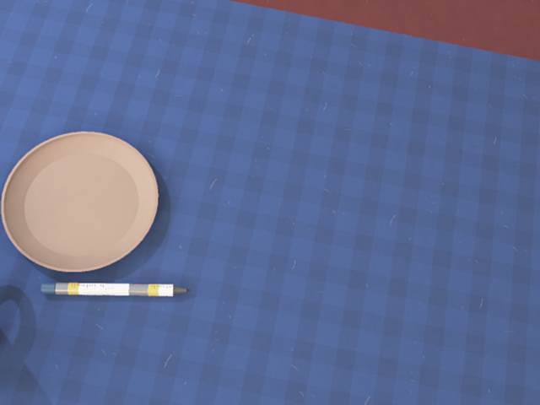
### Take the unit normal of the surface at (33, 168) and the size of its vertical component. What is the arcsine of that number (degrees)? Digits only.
66

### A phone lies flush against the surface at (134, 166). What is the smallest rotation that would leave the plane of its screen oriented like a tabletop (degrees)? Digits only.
25

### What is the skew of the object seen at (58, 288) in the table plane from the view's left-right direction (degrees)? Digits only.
0

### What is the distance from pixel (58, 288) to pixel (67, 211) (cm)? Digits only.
7.3

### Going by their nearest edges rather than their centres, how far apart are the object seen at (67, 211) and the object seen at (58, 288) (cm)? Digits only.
1.0

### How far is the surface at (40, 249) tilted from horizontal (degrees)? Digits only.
22

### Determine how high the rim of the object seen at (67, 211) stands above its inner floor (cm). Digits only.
0.9

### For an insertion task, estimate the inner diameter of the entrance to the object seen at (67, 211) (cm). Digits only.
12.9

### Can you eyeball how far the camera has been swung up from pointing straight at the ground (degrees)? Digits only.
25

